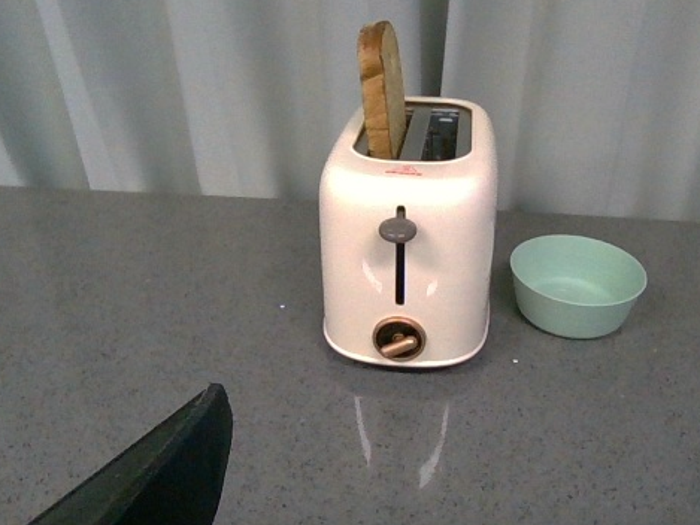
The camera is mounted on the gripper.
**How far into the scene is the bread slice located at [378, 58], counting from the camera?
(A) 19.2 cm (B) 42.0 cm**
(B) 42.0 cm

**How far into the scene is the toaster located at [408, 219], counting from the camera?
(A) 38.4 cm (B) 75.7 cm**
(A) 38.4 cm

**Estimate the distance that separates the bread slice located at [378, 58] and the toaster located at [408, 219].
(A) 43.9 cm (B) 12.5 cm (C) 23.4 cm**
(B) 12.5 cm

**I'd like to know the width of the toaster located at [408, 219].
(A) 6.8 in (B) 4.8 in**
(B) 4.8 in

